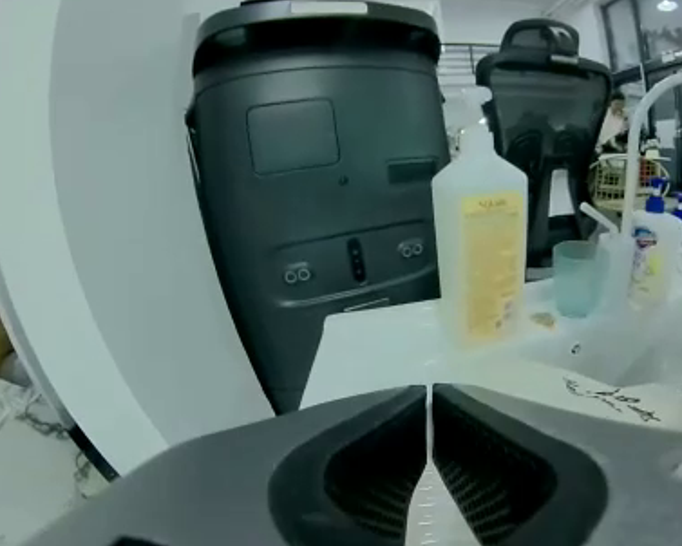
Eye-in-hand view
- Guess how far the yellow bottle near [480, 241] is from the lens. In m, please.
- 0.252 meters
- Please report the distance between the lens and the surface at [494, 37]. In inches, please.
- 145.3 inches
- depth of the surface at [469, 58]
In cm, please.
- 406.0 centimeters
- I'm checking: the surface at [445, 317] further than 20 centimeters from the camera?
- Yes
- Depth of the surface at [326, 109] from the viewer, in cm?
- 45.6 centimeters
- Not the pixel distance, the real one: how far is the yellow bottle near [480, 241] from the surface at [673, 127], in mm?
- 5242 millimeters
